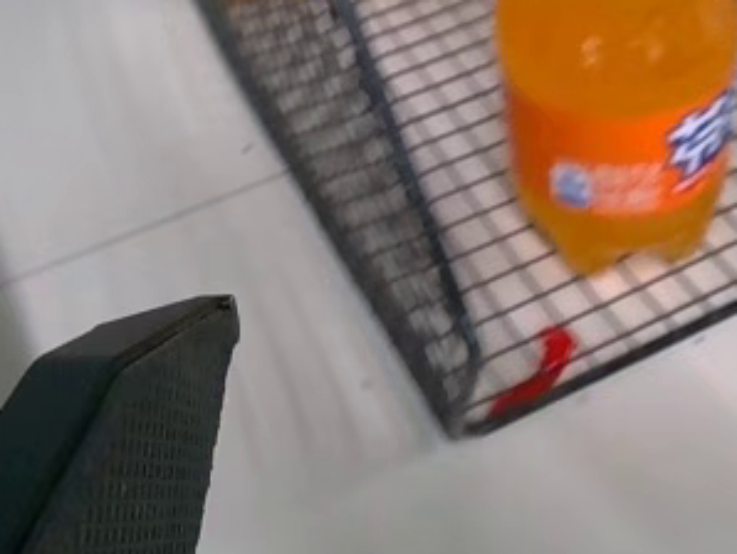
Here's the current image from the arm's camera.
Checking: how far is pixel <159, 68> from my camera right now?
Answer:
The camera is 37.8 centimeters from pixel <159, 68>.
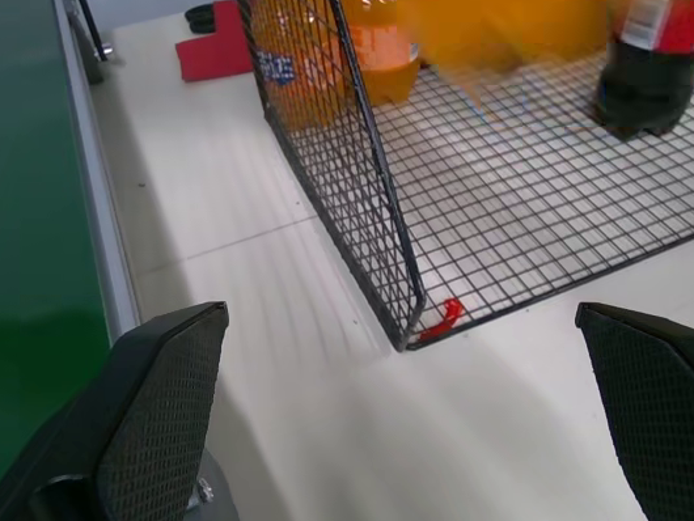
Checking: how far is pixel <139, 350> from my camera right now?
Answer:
The camera is 7.4 centimeters from pixel <139, 350>.
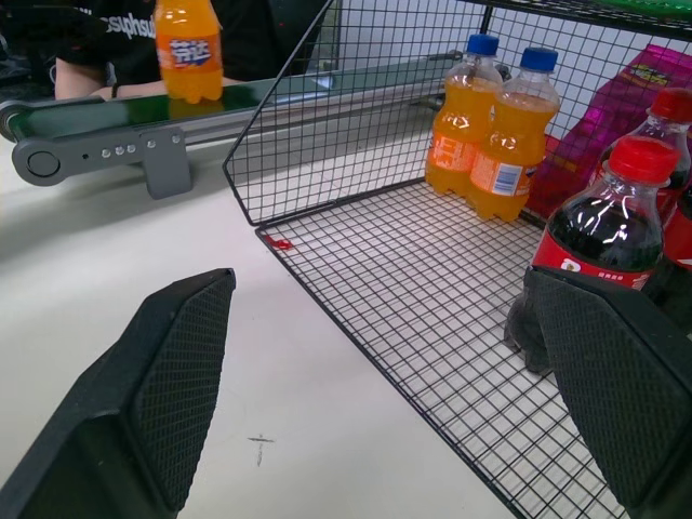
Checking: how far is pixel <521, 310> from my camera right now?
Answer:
The camera is 28.4 centimeters from pixel <521, 310>.
